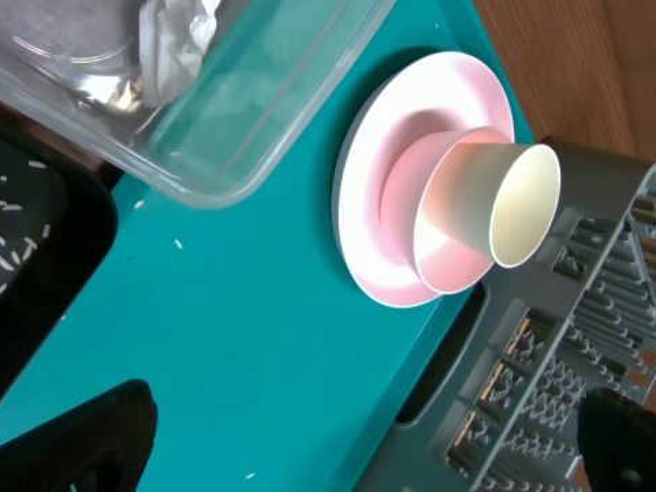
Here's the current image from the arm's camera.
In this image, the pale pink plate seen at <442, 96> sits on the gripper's right.
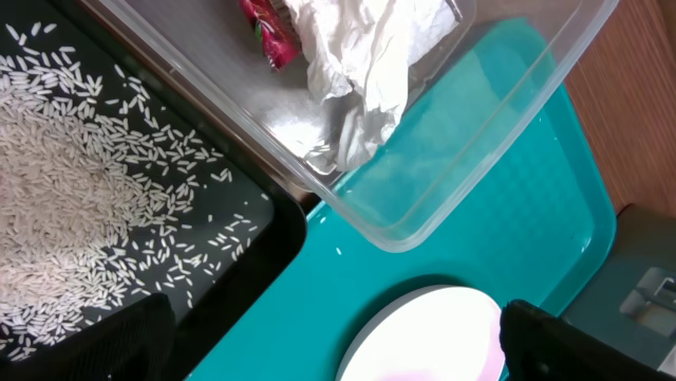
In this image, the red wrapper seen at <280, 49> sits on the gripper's left.
